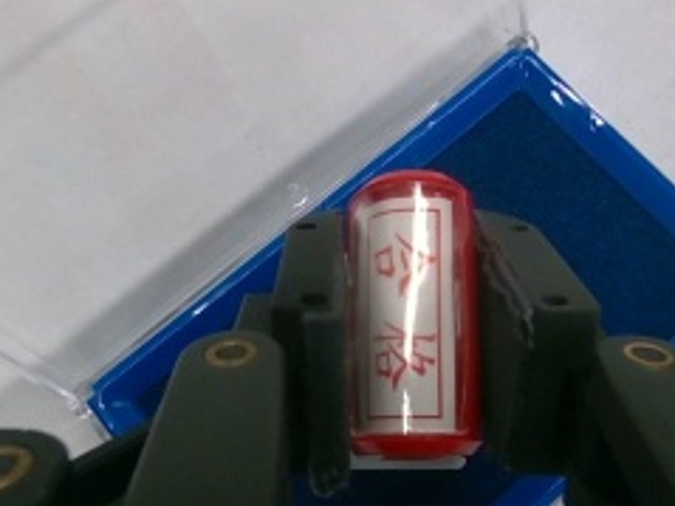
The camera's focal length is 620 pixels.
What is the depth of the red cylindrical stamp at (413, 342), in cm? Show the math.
True size ≈ 4.8 cm
Endpoints: (413, 171), (413, 459)
Size in pixels = 459 − 171 = 288 px
Depth = focal length × true size / size in pixels = 620 × 4.8 / 288 = 10.3 cm
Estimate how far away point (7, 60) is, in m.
0.171
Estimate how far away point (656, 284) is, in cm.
13.6
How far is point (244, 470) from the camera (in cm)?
6.1
